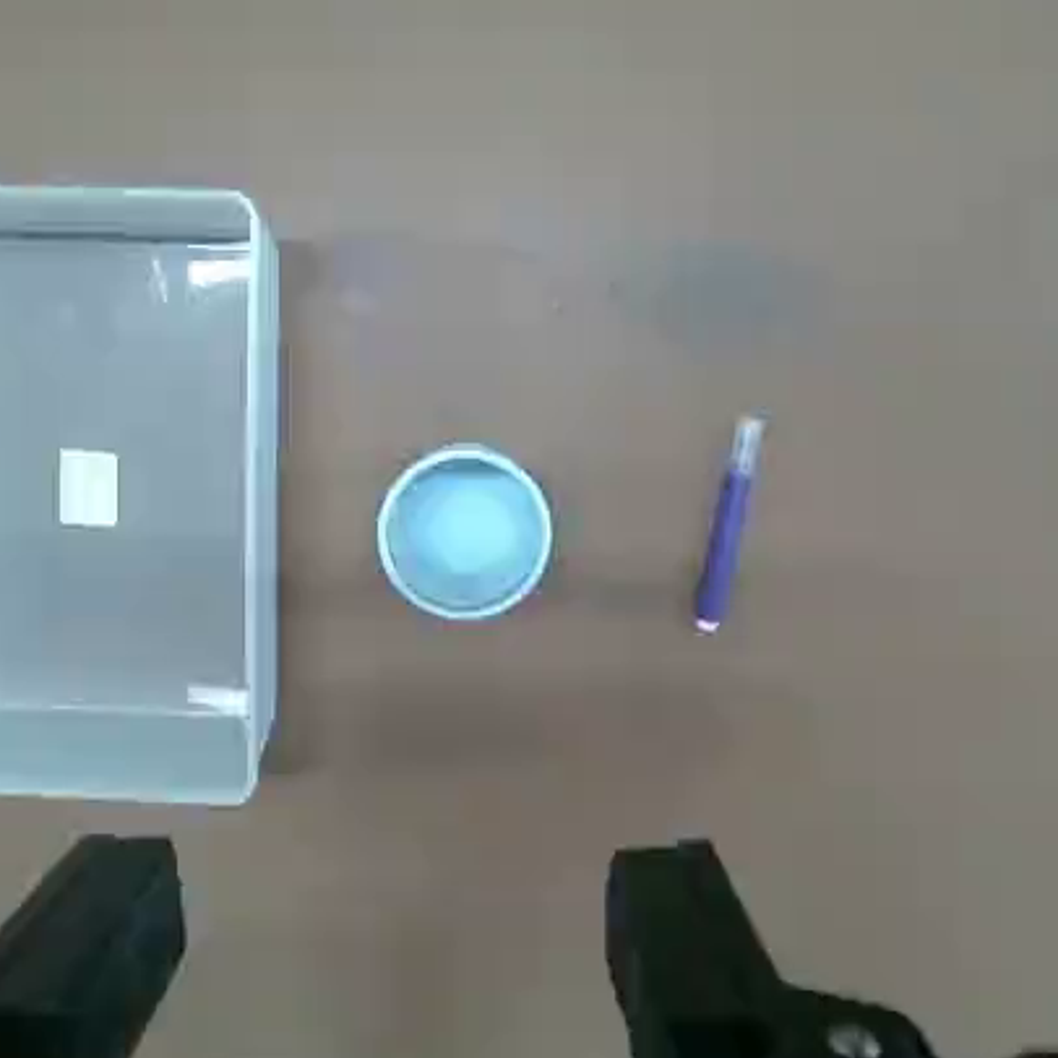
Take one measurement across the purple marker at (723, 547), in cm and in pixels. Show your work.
Physical size ≈ 13.4 cm
Edge pixels: (704, 632), (753, 419)
Size in the image = √((753 − 704)² + (632 − 419)²) = 219 px
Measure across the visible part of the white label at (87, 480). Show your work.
Physical size ≈ 4.5 cm
Edge pixels: (87, 452), (87, 525)
Size in the image = 525 − 452 = 73 px
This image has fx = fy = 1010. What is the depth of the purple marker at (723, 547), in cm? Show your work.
Depth = focal length × physical size ÷ size in the image = 1010 × 13.4 ÷ 219 = 61.8 cm
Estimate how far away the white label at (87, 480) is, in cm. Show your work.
Depth = focal length × physical size ÷ size in the image = 1010 × 4.5 ÷ 73 = 62.3 cm
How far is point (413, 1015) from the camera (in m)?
0.68
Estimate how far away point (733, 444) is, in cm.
61.5
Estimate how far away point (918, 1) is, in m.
0.58
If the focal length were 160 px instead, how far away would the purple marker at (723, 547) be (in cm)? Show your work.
Depth = focal length × physical size ÷ size in the image = 160 × 13.4 ÷ 219 = 9.8 cm
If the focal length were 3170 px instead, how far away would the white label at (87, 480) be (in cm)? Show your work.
Depth = focal length × physical size ÷ size in the image = 3170 × 4.5 ÷ 73 = 195.4 cm
